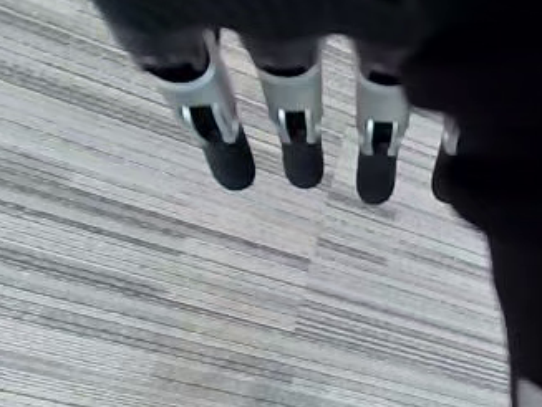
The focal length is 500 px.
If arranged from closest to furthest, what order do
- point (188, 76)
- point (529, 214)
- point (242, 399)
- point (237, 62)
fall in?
point (529, 214)
point (188, 76)
point (242, 399)
point (237, 62)

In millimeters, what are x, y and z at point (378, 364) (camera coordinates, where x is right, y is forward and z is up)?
(134, 605, -206)

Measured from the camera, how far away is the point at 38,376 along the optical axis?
22.10 inches

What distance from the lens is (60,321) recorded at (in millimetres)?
585

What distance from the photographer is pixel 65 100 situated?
0.68m

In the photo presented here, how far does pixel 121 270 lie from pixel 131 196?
0.300ft

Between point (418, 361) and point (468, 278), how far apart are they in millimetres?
145

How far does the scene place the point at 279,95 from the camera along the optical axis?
15.9cm

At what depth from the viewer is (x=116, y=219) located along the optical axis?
63.5cm

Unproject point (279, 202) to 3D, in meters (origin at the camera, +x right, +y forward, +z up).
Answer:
(0.012, 0.671, -0.001)

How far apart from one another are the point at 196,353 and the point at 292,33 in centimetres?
55.6

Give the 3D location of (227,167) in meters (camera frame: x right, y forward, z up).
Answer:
(-0.017, 0.224, 0.014)

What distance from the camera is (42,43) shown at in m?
0.70

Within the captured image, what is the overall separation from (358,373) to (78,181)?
40.0 cm

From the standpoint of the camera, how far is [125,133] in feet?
2.22

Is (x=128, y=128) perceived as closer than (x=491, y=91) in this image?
No

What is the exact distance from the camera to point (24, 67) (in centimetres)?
69.1

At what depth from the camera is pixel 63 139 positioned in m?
0.66

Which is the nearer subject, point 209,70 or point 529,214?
point 529,214

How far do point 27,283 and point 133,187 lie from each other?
0.507 feet

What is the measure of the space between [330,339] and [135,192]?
0.962 feet

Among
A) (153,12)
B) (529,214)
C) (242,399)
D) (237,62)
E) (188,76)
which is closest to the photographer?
(529,214)

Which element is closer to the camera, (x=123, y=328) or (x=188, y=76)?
(x=188, y=76)
